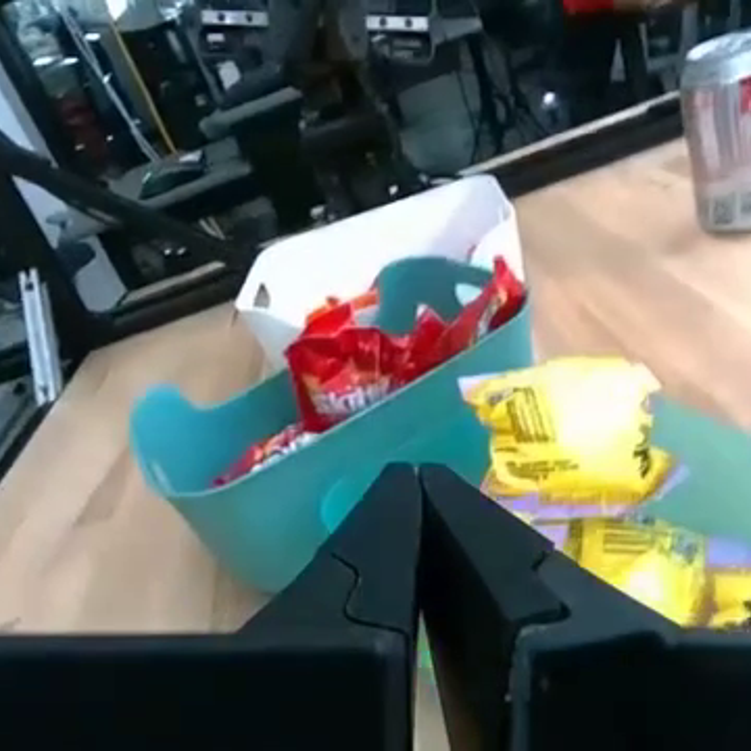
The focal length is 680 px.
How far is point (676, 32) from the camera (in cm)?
285.8
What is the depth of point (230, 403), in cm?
41.1
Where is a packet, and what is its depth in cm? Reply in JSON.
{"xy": [562, 409], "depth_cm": 24.5}
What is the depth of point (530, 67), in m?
3.423
